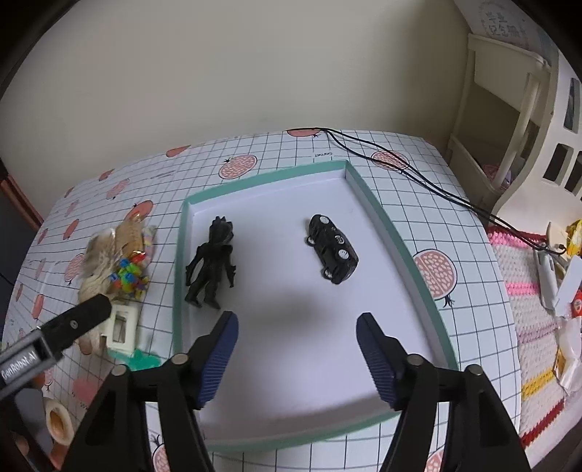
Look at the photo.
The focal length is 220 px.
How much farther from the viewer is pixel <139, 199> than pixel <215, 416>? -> About 7.5 inches.
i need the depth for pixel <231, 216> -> Depth: 11.1 inches.
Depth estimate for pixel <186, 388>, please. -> Maybe 2.4 inches.
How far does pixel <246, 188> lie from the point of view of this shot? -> The depth is 11.4 inches.
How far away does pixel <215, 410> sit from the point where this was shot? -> Pixel <215, 410> sits about 6.2 inches away.
